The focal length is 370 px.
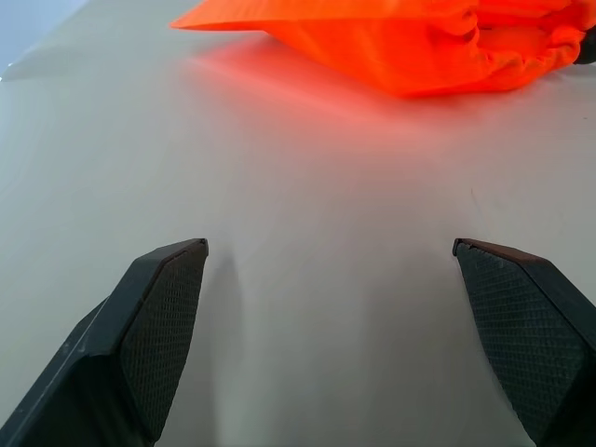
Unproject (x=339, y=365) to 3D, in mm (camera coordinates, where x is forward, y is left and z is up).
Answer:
(91, -10, -35)

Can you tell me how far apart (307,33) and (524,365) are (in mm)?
164

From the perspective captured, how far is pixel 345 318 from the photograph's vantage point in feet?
0.326

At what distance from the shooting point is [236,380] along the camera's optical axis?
9.1 cm

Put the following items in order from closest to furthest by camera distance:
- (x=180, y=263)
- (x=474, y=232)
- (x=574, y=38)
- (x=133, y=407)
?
(x=133, y=407) → (x=180, y=263) → (x=474, y=232) → (x=574, y=38)

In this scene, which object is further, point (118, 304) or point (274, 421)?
point (274, 421)

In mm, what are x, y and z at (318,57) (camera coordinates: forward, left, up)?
(186, -10, 85)

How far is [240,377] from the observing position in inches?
3.61

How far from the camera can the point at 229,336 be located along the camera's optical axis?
100 millimetres

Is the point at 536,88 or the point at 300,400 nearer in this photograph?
the point at 300,400

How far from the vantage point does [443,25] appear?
5.79 inches

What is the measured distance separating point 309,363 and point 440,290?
41mm

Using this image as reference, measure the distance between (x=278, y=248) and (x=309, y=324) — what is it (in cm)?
2.9

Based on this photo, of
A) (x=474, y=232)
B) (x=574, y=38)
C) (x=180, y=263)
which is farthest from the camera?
(x=574, y=38)

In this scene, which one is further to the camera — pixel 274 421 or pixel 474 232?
pixel 474 232

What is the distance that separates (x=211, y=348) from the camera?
0.321 feet

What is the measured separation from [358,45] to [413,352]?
13.3 cm

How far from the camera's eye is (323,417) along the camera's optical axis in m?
0.086

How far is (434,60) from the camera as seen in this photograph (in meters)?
0.157

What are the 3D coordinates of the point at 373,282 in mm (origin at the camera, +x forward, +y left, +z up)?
(107, -22, -17)

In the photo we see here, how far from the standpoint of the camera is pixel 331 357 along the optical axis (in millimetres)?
93

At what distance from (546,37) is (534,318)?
157mm
